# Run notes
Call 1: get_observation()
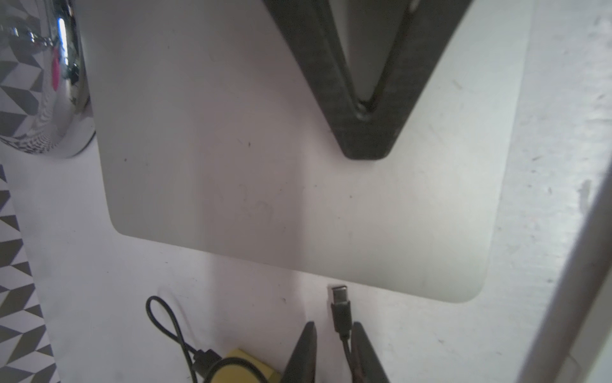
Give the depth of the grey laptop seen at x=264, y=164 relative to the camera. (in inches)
Relative to the camera, the grey laptop seen at x=264, y=164 sits at a depth of 3.9 inches.
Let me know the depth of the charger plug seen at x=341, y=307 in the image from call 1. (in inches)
From where the picture was taken, the charger plug seen at x=341, y=307 in the image from call 1 is about 4.1 inches away.
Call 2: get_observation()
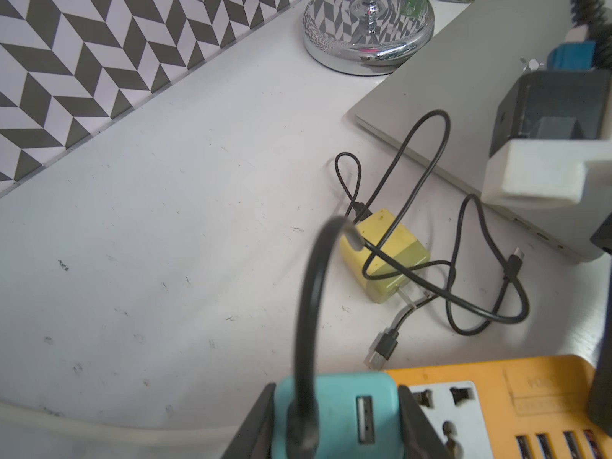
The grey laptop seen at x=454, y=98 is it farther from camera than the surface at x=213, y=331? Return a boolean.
true
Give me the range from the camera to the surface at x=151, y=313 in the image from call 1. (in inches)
The surface at x=151, y=313 in the image from call 1 sits 6.2 inches from the camera.
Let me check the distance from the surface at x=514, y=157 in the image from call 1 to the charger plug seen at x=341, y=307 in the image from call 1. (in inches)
The charger plug seen at x=341, y=307 in the image from call 1 lies at a distance from the surface at x=514, y=157 in the image from call 1 of about 3.5 inches.
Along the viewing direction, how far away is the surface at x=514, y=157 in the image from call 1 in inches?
The camera depth at the surface at x=514, y=157 in the image from call 1 is 2.8 inches.
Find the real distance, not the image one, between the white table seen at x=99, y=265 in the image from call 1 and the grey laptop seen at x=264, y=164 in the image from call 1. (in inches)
distance from the white table seen at x=99, y=265 in the image from call 1 to the grey laptop seen at x=264, y=164 in the image from call 1 is roughly 7.3 inches
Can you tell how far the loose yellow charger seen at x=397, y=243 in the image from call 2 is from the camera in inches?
Measured from the camera, the loose yellow charger seen at x=397, y=243 in the image from call 2 is 6.4 inches away.
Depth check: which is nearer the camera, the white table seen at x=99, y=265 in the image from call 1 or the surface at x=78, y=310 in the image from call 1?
Of the white table seen at x=99, y=265 in the image from call 1 and the surface at x=78, y=310 in the image from call 1, the lower depth value goes to the white table seen at x=99, y=265 in the image from call 1.
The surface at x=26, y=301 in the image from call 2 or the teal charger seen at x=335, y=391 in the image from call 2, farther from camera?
Of the surface at x=26, y=301 in the image from call 2 and the teal charger seen at x=335, y=391 in the image from call 2, the camera is farther from the surface at x=26, y=301 in the image from call 2.
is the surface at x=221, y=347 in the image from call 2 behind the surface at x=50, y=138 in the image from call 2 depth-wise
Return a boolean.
false
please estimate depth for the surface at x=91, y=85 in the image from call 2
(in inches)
From where the picture was taken, the surface at x=91, y=85 in the image from call 2 is about 10.9 inches away.
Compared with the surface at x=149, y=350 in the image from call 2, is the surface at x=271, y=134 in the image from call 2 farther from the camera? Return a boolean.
true
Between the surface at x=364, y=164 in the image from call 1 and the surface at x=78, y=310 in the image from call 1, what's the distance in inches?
The distance from the surface at x=364, y=164 in the image from call 1 to the surface at x=78, y=310 in the image from call 1 is 11.6 inches.
